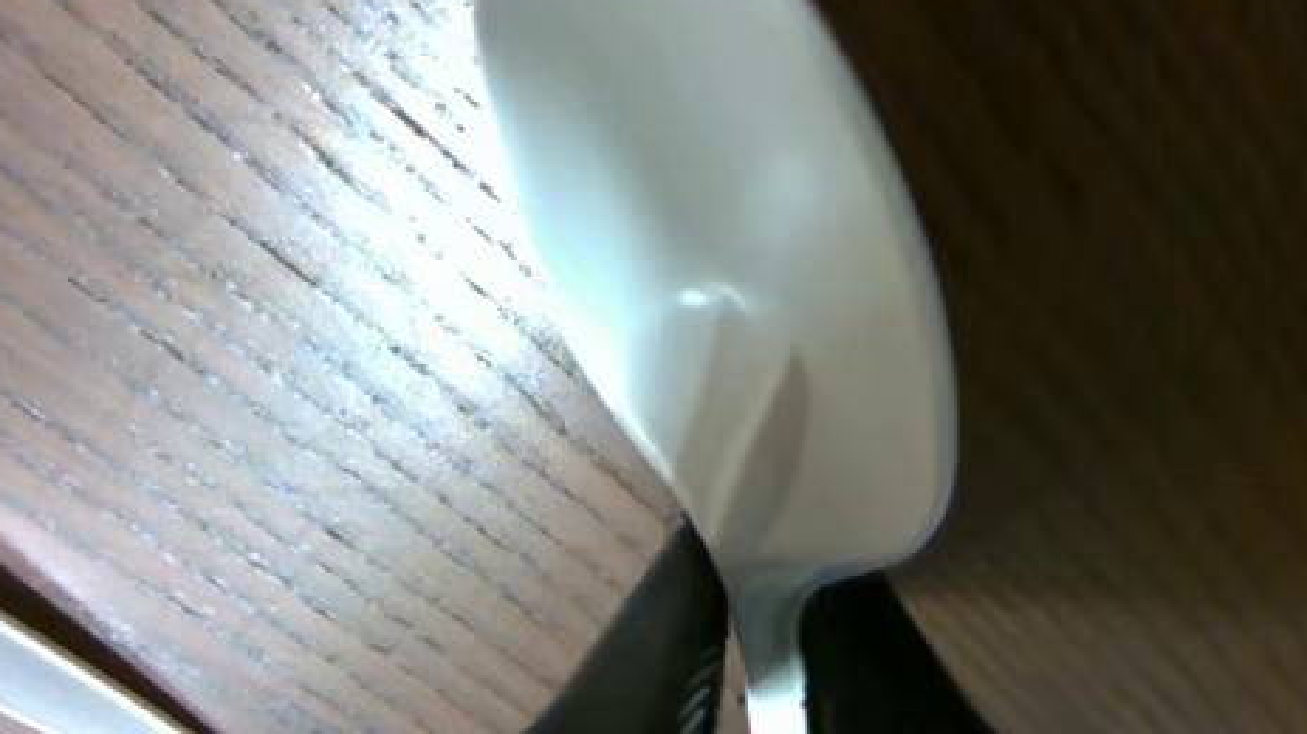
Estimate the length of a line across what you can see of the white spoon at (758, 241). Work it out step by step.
True size ≈ 3.2 cm
Edges: (563, 332), (899, 177)
Apparent size = √((899 − 563)² + (332 − 177)²) = 370 px
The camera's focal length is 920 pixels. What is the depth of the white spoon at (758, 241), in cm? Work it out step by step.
Depth = focal length × true size ÷ apparent size = 920 × 3.2 ÷ 370 = 8.0 cm
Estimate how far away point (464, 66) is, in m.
0.069
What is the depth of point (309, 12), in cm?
6.8
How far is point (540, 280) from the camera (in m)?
0.079
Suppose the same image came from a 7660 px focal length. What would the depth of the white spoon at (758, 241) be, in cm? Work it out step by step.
Depth = focal length × true size ÷ apparent size = 7660 × 3.2 ÷ 370 = 66.2 cm
